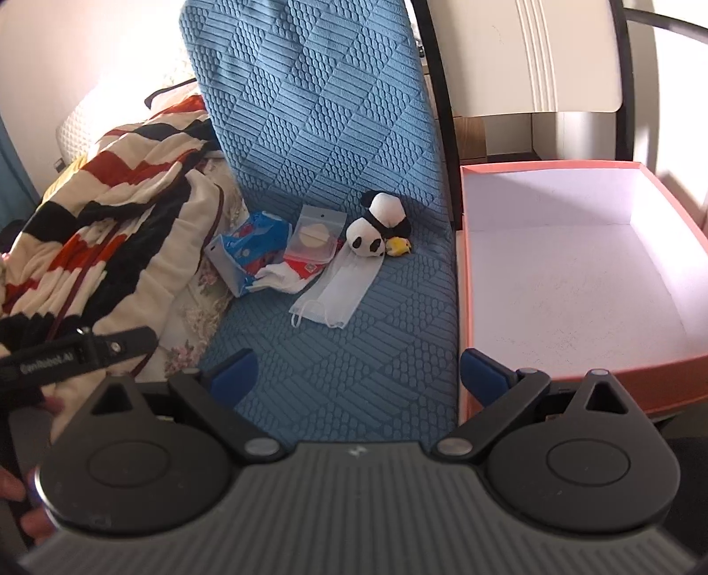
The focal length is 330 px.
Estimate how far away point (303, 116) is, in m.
0.46
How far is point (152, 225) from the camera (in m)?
0.41
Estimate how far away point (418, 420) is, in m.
0.30
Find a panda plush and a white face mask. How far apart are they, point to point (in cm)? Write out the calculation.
Panda plush: at (384, 222), depth ≈ 48.2 cm
White face mask: at (330, 302), depth ≈ 43.9 cm
Gap across the image ≈ 13.8 cm
Depth gap = 48.2 − 43.9 = 4.3 cm
Straight-line distance = √(gap across the image² + depth gap²) = √(13.8² + 4.3²) = 14.5 cm
